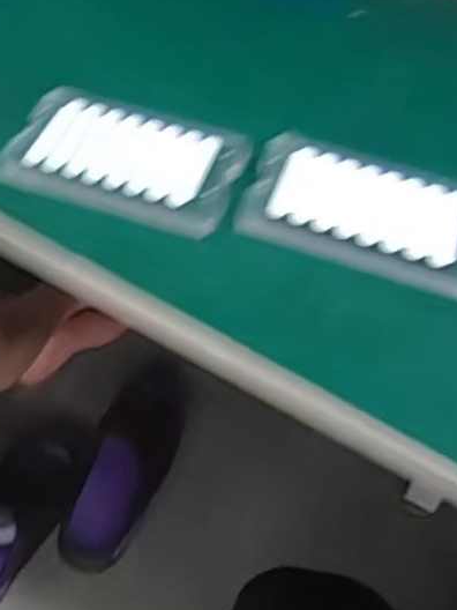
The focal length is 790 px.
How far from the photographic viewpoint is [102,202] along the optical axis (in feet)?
1.353

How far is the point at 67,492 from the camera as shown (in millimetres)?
1060

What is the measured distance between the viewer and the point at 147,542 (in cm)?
106.3

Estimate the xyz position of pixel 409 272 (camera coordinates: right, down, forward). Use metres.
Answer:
(0.089, -0.018, 0.395)

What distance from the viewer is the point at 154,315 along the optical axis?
38.7 centimetres

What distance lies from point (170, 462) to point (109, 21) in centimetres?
65.7

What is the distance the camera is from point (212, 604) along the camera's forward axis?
1.052 metres

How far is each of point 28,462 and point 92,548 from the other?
13.3cm

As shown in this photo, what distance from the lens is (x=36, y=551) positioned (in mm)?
1028

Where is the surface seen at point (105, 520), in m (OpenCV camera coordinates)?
(-0.158, 0.265, 1.059)

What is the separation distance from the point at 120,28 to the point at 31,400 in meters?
0.690

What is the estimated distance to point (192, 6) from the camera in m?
0.573

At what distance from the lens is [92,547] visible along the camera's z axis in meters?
1.048

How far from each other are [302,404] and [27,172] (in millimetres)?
188

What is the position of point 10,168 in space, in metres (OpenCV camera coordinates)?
(-0.118, -0.074, 0.415)

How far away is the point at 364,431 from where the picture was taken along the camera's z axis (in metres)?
0.356

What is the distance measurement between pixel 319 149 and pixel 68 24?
25.8cm

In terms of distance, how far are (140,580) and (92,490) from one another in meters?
0.122
